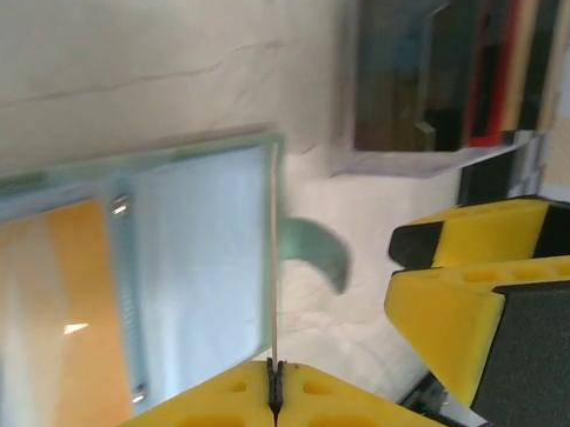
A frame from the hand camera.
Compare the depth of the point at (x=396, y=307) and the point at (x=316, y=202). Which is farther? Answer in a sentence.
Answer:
Comparing the point at (x=316, y=202) and the point at (x=396, y=307), the more distant object is the point at (x=316, y=202).
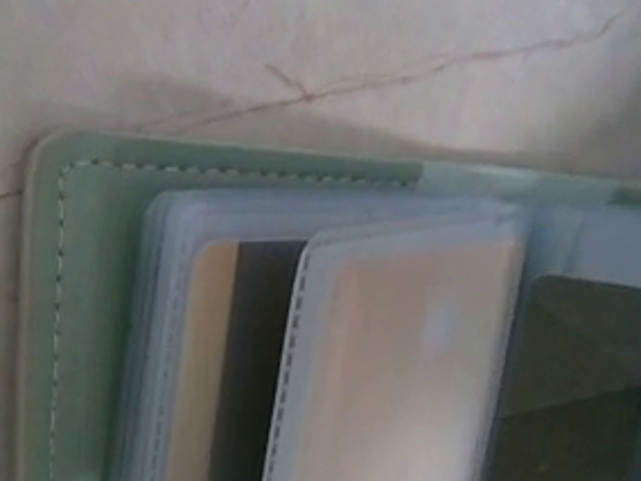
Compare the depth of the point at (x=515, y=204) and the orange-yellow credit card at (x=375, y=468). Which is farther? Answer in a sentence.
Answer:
Comparing the orange-yellow credit card at (x=375, y=468) and the point at (x=515, y=204), the more distant object is the point at (x=515, y=204).
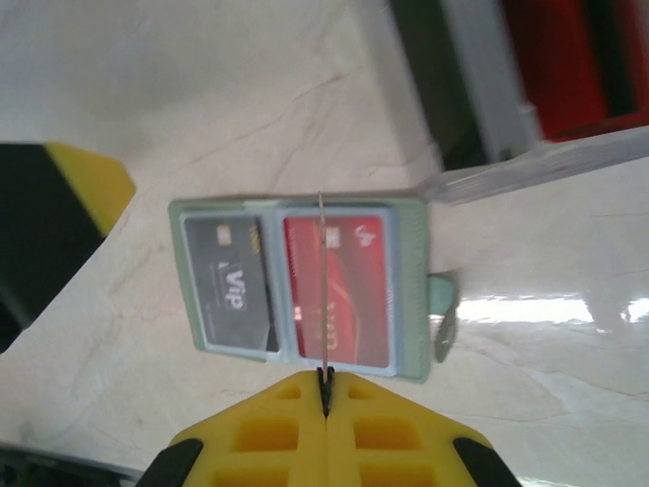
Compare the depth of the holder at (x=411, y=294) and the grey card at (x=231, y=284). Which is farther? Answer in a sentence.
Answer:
Comparing the grey card at (x=231, y=284) and the holder at (x=411, y=294), the more distant object is the grey card.
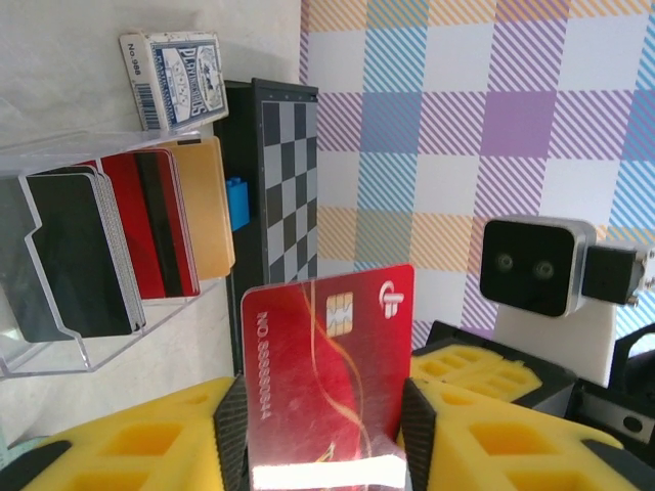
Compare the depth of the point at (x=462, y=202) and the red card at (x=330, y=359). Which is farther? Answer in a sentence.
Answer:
Comparing the red card at (x=330, y=359) and the point at (x=462, y=202), the more distant object is the point at (x=462, y=202).
